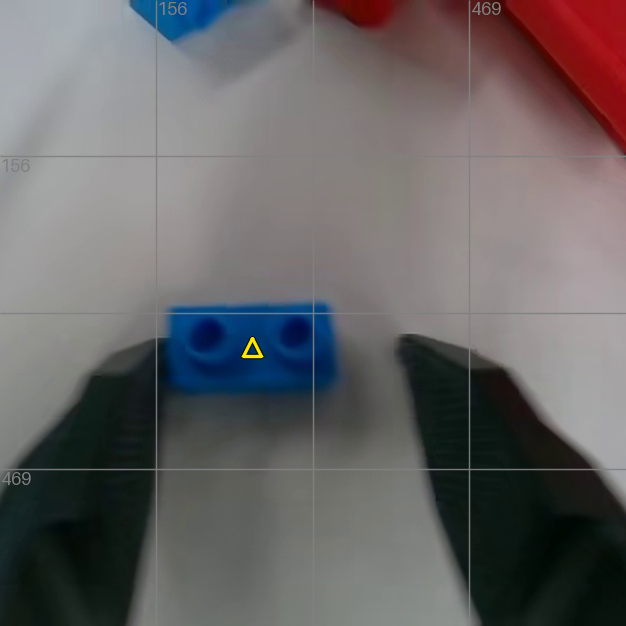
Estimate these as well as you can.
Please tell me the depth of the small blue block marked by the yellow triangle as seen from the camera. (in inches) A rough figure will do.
4
